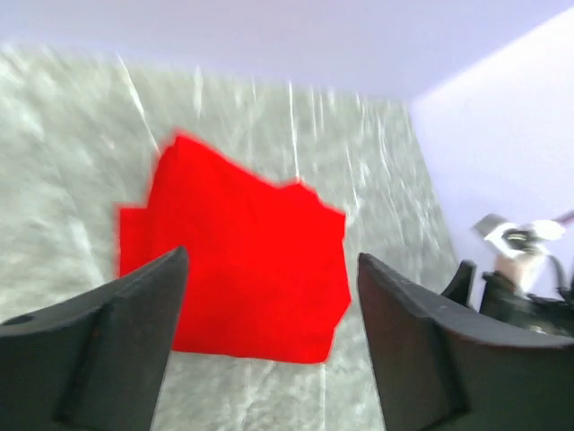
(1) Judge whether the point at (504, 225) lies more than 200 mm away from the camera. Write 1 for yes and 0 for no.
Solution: 1
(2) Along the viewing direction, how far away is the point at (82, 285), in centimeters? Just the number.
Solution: 29.6
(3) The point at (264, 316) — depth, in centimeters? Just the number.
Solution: 38.8
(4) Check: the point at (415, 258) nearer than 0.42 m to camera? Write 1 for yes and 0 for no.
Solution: 0
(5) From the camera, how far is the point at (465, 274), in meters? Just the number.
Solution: 0.382
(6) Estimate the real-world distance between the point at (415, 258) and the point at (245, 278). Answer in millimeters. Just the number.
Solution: 352
